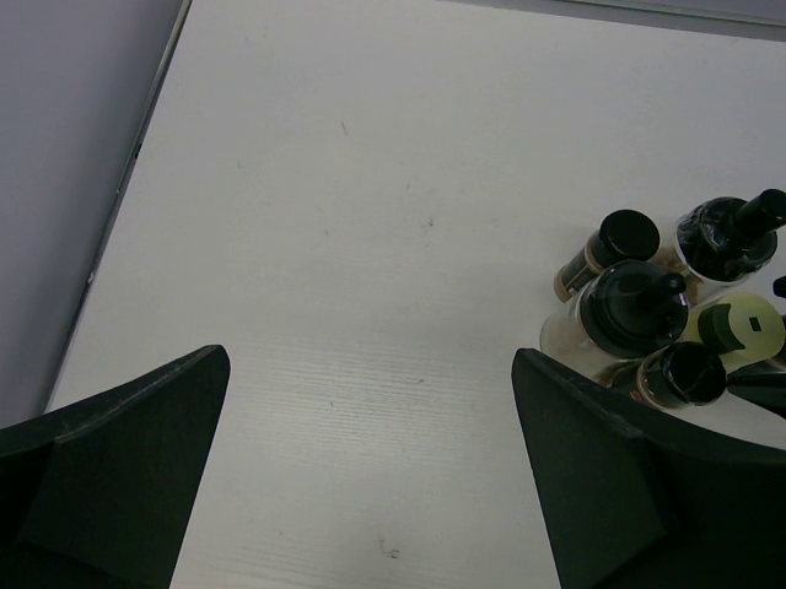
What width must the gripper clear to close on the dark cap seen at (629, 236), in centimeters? 4.5
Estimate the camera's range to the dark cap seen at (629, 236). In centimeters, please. 32.5
